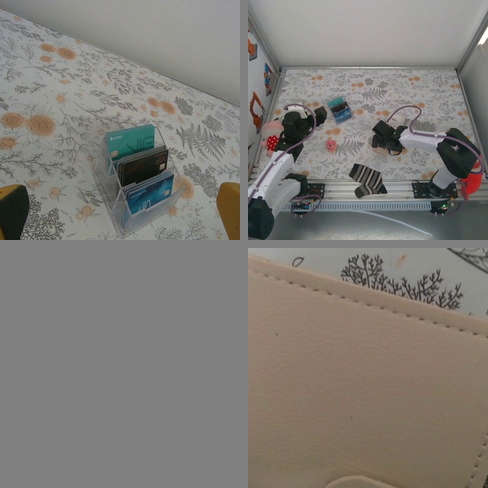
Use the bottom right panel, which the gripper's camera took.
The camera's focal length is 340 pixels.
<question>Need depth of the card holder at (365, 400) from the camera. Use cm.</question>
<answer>8.0 centimeters</answer>
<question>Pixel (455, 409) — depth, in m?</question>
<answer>0.077 meters</answer>
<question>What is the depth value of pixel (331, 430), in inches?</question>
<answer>3.2 inches</answer>
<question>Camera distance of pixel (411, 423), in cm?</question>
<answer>7.9 centimeters</answer>
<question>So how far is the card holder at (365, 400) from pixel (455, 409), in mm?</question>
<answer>21 millimeters</answer>
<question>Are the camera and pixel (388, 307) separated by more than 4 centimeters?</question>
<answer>yes</answer>
